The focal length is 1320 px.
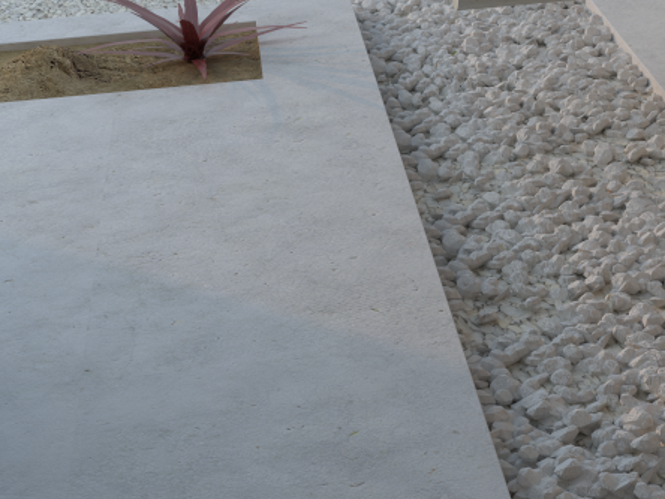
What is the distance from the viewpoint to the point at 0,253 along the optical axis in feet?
10.4

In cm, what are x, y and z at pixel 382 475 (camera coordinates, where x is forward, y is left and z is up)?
(231, -9, -40)

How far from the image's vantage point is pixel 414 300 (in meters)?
2.86

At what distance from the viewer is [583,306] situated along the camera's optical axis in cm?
294

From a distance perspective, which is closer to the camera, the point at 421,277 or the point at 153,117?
the point at 421,277

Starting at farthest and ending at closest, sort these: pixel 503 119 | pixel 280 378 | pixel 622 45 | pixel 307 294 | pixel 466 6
pixel 622 45, pixel 503 119, pixel 466 6, pixel 307 294, pixel 280 378

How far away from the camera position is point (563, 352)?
2.80 m

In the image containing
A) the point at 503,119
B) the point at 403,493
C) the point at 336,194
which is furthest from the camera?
the point at 503,119

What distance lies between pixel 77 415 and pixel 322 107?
62.3 inches

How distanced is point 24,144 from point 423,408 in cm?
174

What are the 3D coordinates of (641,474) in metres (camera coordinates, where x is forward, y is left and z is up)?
(2.42, -0.58, -0.41)

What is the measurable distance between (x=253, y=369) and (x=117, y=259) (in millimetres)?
613

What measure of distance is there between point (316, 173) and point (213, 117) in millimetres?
515

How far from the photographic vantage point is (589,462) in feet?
7.89

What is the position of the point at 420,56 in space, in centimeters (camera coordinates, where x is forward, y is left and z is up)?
(443, -28, 61)

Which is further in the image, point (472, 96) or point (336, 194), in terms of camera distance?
point (472, 96)

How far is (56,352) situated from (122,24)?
213 centimetres

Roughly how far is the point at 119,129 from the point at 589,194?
4.36ft

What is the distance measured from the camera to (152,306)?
291 centimetres

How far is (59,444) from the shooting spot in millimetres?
2464

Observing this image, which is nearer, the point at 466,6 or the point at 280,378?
the point at 280,378

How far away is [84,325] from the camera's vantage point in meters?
2.85

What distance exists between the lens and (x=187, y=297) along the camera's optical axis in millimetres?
2938
